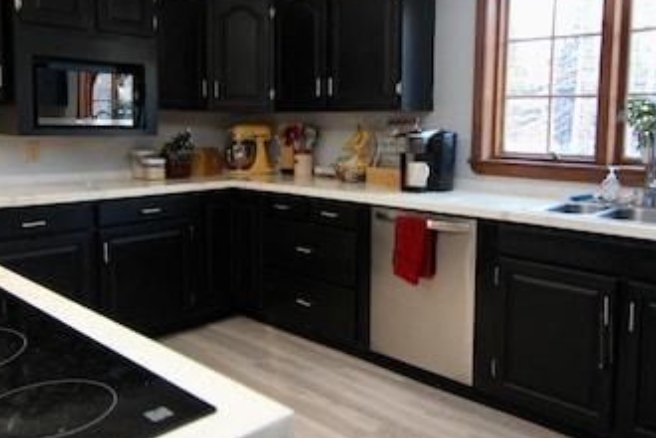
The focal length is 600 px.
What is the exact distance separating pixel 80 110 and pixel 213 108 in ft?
2.98

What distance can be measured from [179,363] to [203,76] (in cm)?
322

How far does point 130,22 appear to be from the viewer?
134 inches

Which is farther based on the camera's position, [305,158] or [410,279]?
[305,158]

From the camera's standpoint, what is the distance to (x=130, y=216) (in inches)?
130

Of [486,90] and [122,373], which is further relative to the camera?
[486,90]

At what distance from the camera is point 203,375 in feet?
2.96

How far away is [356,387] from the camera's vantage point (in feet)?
9.72

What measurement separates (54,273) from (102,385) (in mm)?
2421

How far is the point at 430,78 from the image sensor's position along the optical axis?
11.3ft

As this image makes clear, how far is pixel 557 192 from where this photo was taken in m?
3.05

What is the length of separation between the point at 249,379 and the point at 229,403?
225cm

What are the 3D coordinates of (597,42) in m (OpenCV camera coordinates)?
(1.34, -0.88, 2.96)

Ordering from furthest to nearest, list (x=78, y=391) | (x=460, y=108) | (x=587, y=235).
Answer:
1. (x=460, y=108)
2. (x=587, y=235)
3. (x=78, y=391)

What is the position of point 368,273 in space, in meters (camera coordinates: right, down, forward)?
(0.21, 0.28, 3.17)

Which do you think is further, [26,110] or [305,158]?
[305,158]

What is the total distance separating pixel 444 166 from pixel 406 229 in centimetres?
52

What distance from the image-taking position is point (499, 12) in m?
3.25

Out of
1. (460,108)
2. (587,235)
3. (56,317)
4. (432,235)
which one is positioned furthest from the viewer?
(460,108)

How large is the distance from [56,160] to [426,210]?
224 cm

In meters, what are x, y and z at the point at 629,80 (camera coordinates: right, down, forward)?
(1.44, -0.67, 2.86)

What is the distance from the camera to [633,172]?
2.84 meters

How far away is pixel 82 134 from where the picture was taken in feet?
10.8
